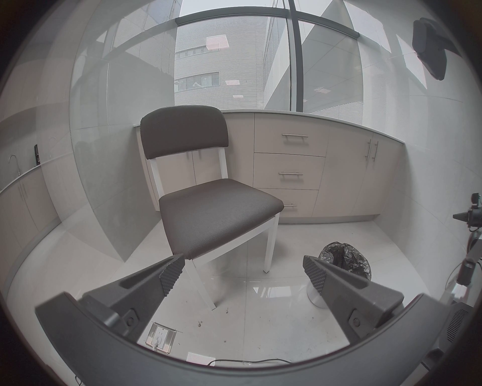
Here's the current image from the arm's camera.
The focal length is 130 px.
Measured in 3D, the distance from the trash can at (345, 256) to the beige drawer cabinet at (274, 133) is 0.701 m.
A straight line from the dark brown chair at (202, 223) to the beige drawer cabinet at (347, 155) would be 0.923 m long.
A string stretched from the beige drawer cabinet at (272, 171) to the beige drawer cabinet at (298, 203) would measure 0.301 m.
